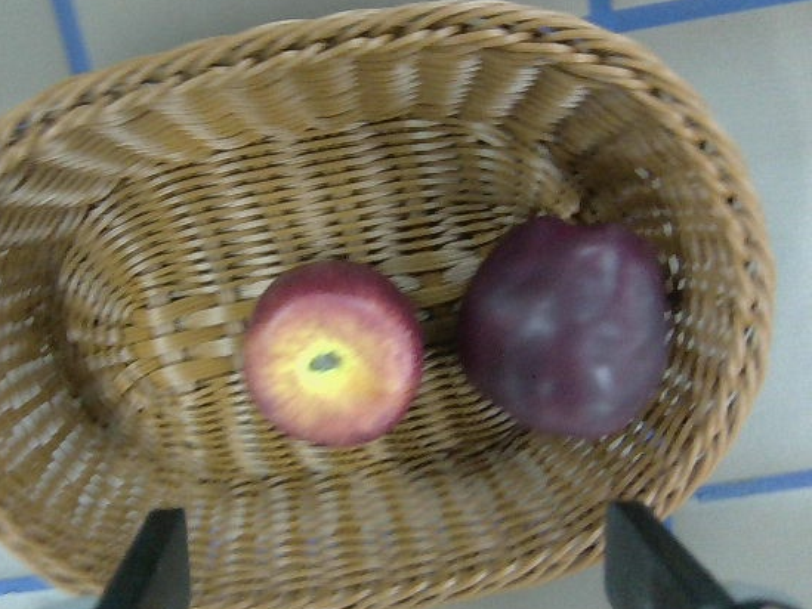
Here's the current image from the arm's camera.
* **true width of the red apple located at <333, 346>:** 6.7 centimeters.
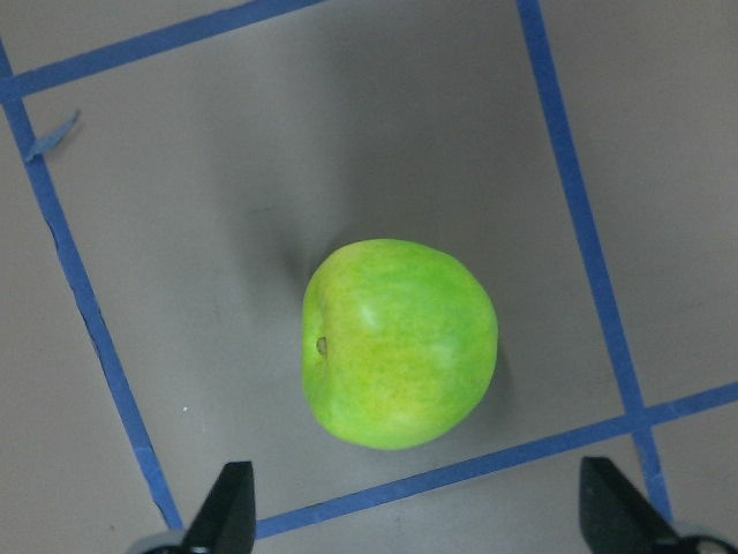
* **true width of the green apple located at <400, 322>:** 7.5 centimeters.
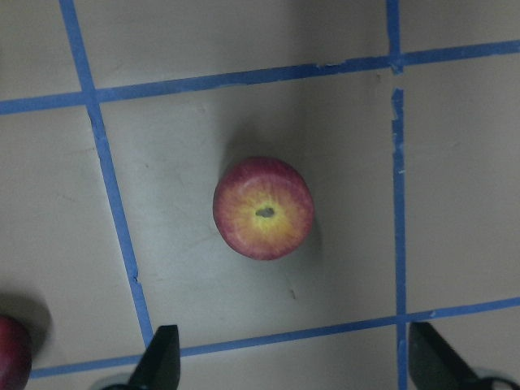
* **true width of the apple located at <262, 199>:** 6.9 centimeters.
